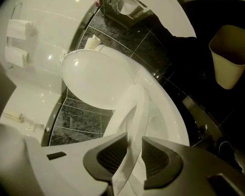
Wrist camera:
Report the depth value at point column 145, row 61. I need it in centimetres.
59.5
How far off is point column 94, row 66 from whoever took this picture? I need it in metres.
0.370
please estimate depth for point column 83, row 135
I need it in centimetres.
53.8
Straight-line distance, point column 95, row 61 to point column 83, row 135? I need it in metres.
0.562
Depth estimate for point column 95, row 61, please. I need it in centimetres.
35.2
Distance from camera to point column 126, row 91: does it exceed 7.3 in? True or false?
true
